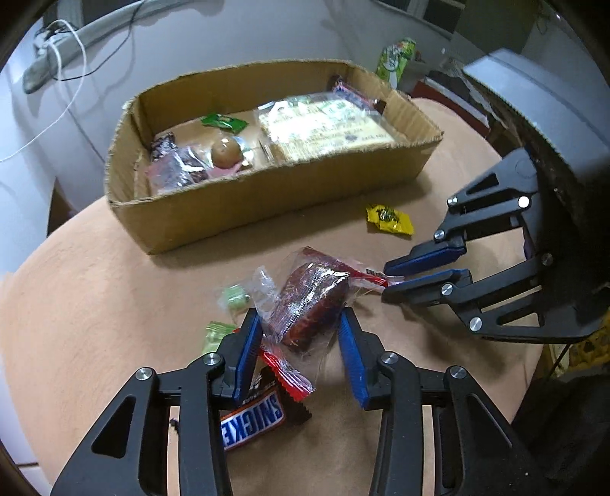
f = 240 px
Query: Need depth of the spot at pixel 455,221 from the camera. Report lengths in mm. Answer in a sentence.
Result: The camera's distance to the spot at pixel 455,221 comes out to 123 mm.
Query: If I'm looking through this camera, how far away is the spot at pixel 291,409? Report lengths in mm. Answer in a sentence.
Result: From the lens, the spot at pixel 291,409 is about 115 mm away.
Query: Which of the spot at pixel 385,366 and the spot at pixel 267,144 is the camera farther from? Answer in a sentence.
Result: Comparing how far the spot at pixel 385,366 and the spot at pixel 267,144 are from the camera, the farther is the spot at pixel 267,144.
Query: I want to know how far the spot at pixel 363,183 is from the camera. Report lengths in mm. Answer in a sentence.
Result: The camera is separated from the spot at pixel 363,183 by 172 mm.
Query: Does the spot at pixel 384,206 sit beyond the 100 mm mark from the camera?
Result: Yes.
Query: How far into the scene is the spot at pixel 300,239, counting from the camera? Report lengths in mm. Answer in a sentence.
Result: The distance from the camera to the spot at pixel 300,239 is 166 mm.
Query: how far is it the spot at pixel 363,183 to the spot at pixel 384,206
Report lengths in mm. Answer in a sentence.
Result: Going straight from the spot at pixel 363,183 to the spot at pixel 384,206 covers 26 mm.
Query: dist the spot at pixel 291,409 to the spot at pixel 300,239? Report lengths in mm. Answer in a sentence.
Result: From the spot at pixel 291,409 to the spot at pixel 300,239 it is 113 mm.
